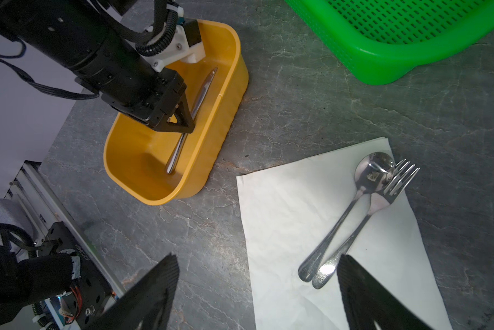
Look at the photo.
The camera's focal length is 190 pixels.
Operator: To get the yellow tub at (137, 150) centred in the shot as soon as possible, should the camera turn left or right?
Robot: Left
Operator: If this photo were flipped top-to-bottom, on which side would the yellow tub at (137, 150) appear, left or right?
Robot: Left
